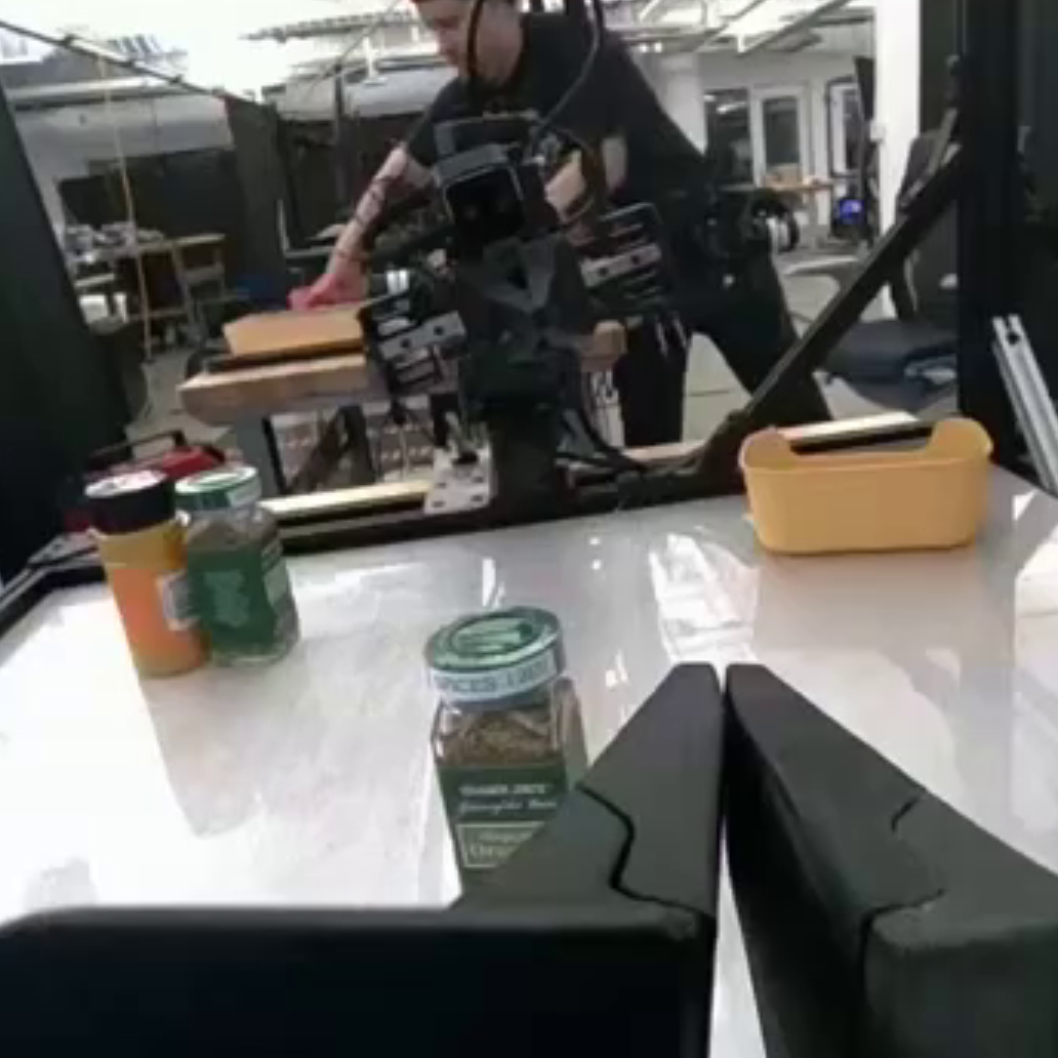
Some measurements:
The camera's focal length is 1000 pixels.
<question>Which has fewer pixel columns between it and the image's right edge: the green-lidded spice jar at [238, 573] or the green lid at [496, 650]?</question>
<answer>the green lid</answer>
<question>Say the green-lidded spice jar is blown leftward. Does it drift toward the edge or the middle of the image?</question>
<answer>the edge</answer>
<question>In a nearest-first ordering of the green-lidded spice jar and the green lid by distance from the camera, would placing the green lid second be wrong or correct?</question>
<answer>wrong</answer>
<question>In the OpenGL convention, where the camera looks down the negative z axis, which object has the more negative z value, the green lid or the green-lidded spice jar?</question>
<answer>the green-lidded spice jar</answer>
